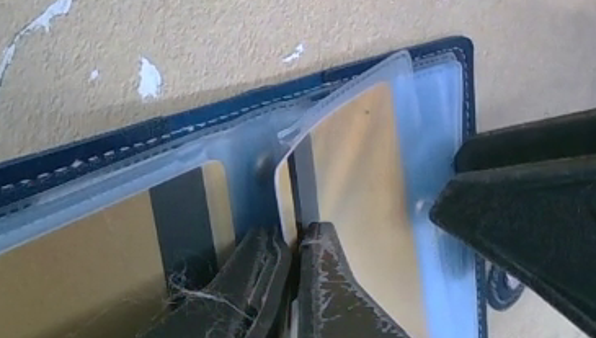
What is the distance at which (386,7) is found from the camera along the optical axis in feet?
0.569

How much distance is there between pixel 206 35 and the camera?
0.140 meters

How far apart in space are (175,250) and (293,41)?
2.09 inches

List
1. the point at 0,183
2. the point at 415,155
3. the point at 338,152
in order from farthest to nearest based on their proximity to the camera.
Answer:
the point at 415,155 > the point at 338,152 > the point at 0,183

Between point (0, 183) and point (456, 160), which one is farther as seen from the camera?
point (456, 160)

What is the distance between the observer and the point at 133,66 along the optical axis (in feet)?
0.428

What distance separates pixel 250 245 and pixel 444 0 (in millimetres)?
99

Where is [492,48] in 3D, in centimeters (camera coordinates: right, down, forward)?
(5.9, -3.7, 20.8)

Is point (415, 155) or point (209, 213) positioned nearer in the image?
point (209, 213)

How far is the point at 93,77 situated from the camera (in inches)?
4.94

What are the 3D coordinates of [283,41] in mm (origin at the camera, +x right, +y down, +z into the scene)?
(-3, -28, 153)

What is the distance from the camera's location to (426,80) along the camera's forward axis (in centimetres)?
18.2

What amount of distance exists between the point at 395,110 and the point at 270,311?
8.9cm

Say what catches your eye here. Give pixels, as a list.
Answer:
- clear pocket leaf (348, 92)

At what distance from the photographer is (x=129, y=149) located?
5.14 inches

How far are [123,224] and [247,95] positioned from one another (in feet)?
0.129

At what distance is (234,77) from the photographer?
0.146 m

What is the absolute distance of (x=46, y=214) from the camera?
115 mm
